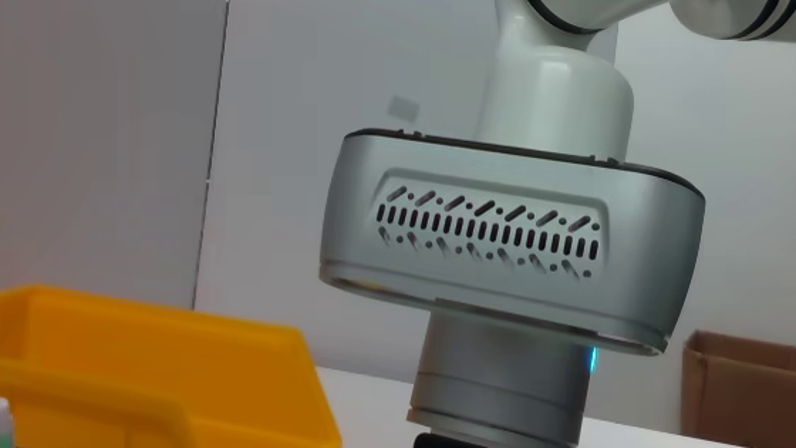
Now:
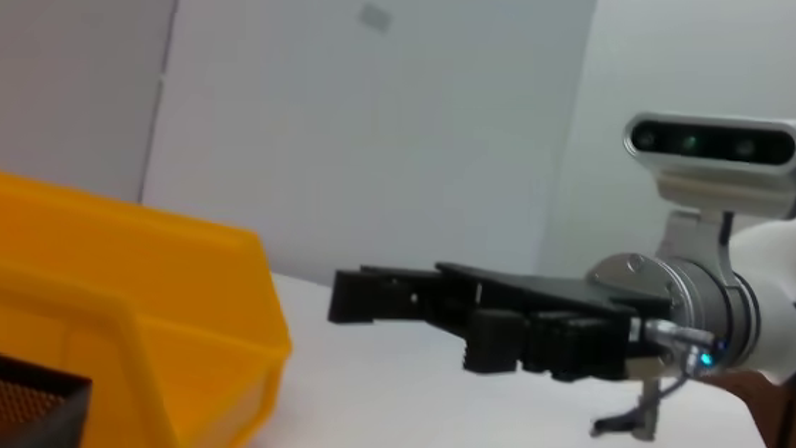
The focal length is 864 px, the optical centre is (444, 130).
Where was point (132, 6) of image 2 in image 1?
[177, 120]
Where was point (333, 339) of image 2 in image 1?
[383, 430]
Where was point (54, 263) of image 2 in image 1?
[114, 372]
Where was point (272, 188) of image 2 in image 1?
[316, 284]
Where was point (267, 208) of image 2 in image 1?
[313, 303]
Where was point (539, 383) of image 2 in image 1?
out of view
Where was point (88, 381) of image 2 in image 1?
out of view
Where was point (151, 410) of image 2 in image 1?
out of view
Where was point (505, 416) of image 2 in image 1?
out of view
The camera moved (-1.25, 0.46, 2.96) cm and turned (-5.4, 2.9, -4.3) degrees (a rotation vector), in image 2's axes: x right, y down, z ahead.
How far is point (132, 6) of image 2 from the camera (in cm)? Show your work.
Same point in image 1: (177, 120)
Lens distortion: small
Corrected for the turn = (177, 120) rotated by (5.4, -2.9, 4.3) degrees = (131, 15)
Disparity in y = 15 - 6 = 9 px, too small to triangulate
Depth by eye ≈ 77.5 cm
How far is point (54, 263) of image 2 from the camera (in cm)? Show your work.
Same point in image 1: (114, 372)
Lens distortion: small
Corrected for the turn = (114, 372) rotated by (5.4, -2.9, 4.3) degrees = (56, 264)
Disparity in x = 56 - 54 = 2 px, too small to triangulate
Depth by eye ≈ 49.6 cm
